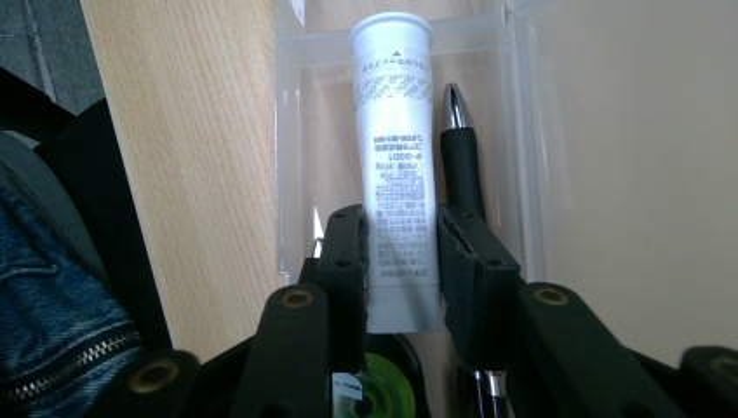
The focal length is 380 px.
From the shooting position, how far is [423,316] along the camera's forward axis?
0.088 metres

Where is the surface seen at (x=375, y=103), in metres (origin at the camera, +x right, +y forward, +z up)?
(0.002, 0.094, 0.026)

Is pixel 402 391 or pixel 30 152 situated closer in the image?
pixel 402 391

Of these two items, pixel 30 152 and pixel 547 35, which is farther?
pixel 30 152

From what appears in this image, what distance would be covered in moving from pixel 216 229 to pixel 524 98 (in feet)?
0.385

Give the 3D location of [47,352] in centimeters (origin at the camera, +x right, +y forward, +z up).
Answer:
(-14.0, 16.5, -6.3)

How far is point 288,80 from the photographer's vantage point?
0.455 feet

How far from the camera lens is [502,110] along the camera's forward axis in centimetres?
12.8

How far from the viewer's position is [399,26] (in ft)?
0.306

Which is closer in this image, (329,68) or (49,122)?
(329,68)

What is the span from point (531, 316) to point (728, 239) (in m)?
0.098

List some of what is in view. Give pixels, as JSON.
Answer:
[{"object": "clear rectangular plastic box", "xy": [289, 157]}]

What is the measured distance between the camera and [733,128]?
0.387 feet

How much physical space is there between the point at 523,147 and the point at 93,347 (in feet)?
0.640

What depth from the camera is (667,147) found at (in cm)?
12.0

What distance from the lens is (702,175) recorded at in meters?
0.118

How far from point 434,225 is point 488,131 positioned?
0.053m

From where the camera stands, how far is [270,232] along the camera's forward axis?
0.135m
